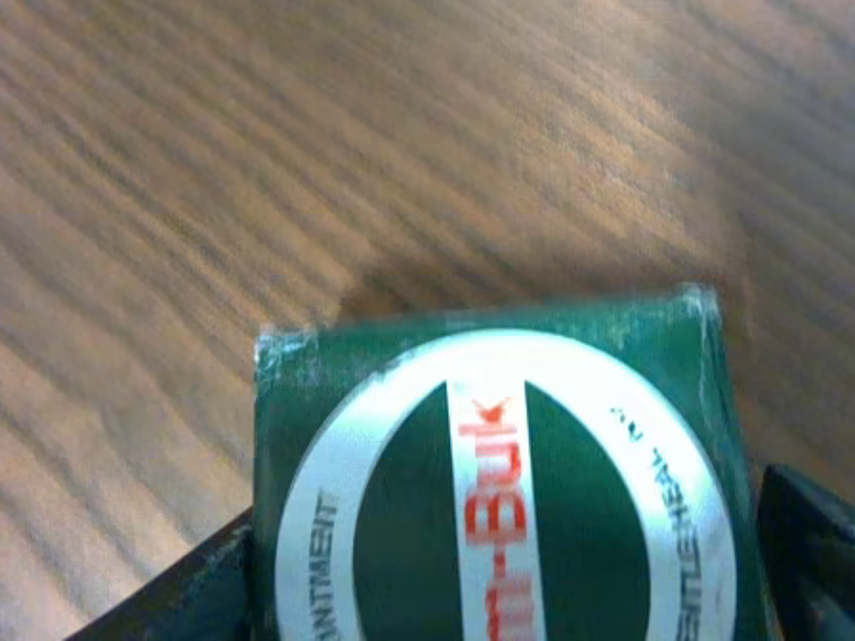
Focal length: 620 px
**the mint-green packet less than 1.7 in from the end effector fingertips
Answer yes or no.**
Yes

